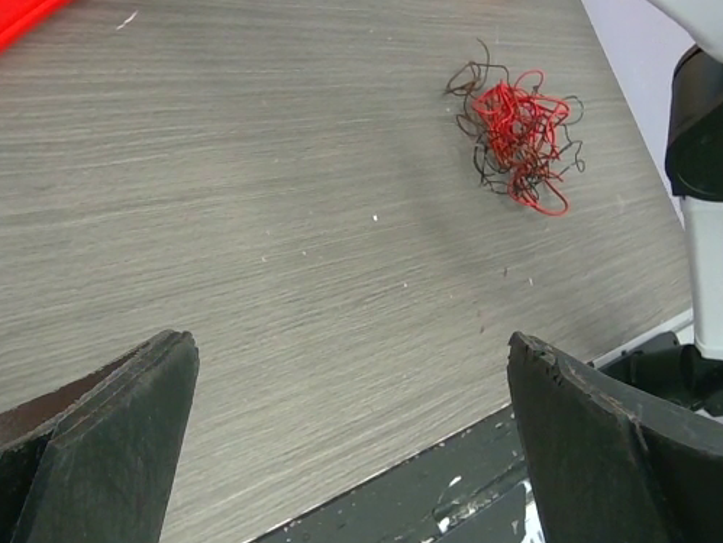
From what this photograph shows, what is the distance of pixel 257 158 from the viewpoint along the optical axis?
43.8 cm

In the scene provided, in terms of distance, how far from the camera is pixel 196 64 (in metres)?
0.43

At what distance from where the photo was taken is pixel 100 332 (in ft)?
1.11

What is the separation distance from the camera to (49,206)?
1.136ft

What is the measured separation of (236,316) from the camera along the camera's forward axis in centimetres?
38.9

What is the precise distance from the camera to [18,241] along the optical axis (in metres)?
0.33

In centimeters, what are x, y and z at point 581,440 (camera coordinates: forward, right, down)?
(10.1, 4.0, 3.0)

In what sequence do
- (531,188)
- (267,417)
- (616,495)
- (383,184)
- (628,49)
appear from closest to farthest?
1. (616,495)
2. (267,417)
3. (383,184)
4. (531,188)
5. (628,49)

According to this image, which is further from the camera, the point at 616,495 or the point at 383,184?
the point at 383,184

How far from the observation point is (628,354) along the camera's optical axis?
2.000ft

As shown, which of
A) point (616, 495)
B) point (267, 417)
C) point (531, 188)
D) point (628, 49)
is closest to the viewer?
point (616, 495)

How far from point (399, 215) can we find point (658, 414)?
1.364 ft

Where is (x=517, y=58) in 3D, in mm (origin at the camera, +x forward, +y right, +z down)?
(683, 188, -256)

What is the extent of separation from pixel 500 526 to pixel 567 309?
236 mm

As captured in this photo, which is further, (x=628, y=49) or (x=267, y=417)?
(x=628, y=49)

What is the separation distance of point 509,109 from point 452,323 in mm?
251

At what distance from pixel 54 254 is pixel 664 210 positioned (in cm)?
73.1

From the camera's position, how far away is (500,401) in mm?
493

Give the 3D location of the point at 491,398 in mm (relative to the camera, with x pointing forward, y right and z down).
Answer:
(488, 112, 110)

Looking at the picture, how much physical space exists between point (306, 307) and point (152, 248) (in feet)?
0.38

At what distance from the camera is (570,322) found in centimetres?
57.8

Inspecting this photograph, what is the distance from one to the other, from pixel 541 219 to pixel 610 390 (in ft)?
1.74

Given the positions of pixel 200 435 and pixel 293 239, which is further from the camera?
pixel 293 239
